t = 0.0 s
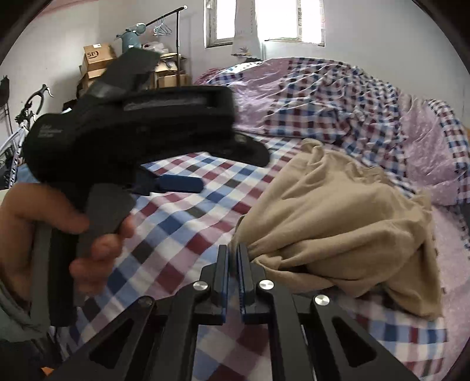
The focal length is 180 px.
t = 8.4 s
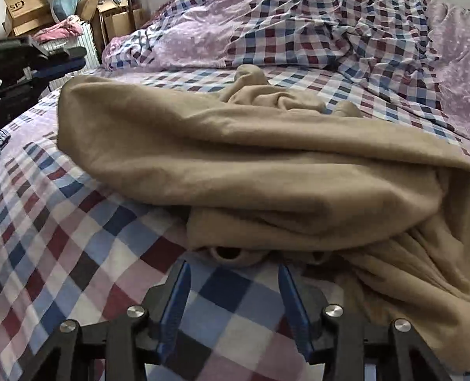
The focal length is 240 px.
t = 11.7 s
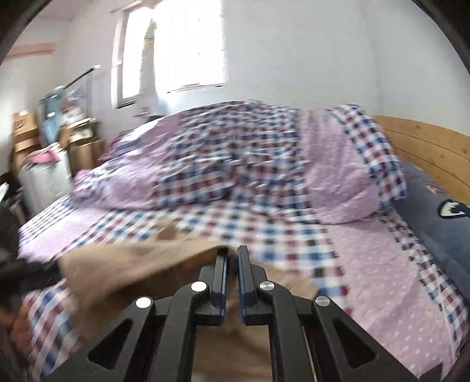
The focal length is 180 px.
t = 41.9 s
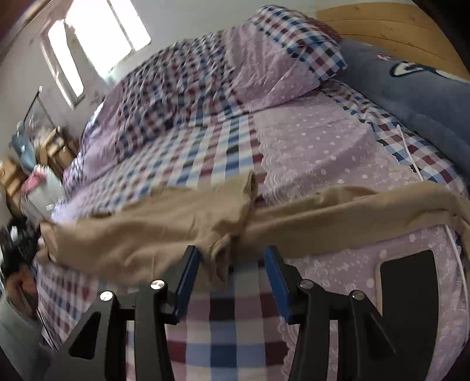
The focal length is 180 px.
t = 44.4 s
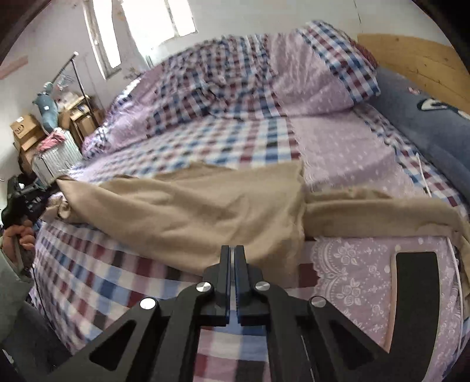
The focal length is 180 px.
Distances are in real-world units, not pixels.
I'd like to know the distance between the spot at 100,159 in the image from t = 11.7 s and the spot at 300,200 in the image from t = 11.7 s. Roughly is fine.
120 centimeters
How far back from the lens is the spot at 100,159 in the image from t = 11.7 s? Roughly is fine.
94 centimeters
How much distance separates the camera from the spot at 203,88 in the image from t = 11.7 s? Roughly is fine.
104 centimeters
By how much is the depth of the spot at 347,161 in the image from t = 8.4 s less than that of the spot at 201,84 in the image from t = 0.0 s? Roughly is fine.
77 centimeters
